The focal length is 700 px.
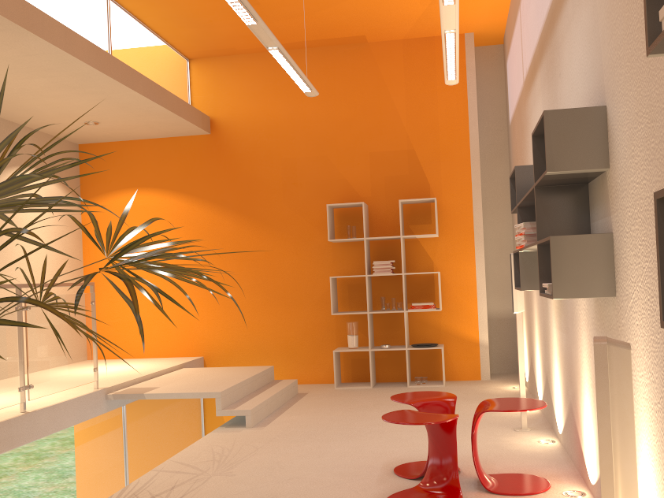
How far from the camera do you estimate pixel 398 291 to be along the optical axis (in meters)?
7.82

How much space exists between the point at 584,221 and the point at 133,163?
6.31 m

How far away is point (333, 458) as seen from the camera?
4568mm

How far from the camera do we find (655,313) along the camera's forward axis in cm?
226

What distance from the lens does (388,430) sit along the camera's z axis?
5330mm

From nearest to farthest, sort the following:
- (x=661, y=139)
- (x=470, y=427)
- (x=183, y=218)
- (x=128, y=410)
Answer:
(x=661, y=139)
(x=470, y=427)
(x=128, y=410)
(x=183, y=218)

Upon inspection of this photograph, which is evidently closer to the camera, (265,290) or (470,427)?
(470,427)

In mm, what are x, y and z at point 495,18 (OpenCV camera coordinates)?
(1718, -2425, 7368)

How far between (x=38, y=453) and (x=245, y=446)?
1.48 m

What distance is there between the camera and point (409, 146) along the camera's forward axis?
7.85m

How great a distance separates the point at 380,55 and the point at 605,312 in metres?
5.53

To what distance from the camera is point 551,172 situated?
2903mm

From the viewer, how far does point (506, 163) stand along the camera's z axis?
8.14 metres

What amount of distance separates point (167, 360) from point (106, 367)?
0.69 m

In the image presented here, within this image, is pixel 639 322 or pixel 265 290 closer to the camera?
pixel 639 322

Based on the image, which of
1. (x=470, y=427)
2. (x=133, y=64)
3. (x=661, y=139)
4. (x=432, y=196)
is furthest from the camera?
(x=432, y=196)

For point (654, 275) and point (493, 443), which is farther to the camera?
point (493, 443)

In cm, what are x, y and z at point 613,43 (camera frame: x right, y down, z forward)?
(109, -79, 269)

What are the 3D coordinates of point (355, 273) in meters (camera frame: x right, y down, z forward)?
(0.27, 0.27, 7.91)

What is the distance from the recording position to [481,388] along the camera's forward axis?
23.3 ft

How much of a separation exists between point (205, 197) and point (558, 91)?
16.4ft

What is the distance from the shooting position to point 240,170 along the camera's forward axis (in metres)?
8.19

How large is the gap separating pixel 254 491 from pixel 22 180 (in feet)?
7.61
